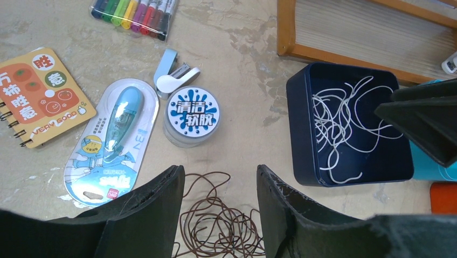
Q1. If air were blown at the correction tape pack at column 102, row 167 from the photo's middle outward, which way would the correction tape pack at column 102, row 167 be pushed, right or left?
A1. Left.

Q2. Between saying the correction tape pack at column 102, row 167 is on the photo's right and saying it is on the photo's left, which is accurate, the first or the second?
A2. The second.

